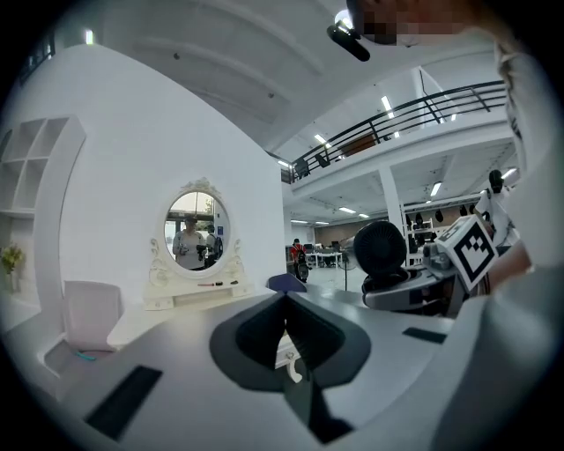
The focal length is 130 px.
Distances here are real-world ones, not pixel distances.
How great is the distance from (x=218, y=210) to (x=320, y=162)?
3252mm

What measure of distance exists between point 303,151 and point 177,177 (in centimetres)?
564.6

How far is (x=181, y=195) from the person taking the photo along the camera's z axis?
74.8 cm

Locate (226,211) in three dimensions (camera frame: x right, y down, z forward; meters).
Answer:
(-0.414, -0.111, 0.960)

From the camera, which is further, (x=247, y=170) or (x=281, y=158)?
(x=281, y=158)

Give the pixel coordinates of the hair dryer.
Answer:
(381,251)

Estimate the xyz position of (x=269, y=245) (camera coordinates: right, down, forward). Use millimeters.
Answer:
(-114, 173, 1198)

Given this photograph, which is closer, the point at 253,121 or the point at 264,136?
the point at 253,121

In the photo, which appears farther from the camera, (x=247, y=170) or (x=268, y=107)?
(x=268, y=107)

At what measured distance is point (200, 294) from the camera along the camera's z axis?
72.2 cm

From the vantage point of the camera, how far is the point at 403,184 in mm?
2560

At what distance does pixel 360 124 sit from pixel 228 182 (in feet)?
10.002

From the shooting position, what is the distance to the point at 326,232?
6019mm

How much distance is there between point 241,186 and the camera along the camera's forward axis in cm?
107.4

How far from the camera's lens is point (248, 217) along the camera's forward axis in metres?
1.084

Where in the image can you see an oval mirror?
(196, 232)

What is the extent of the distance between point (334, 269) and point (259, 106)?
6.396m

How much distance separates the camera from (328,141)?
2.955 m

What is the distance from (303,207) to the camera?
4.457m
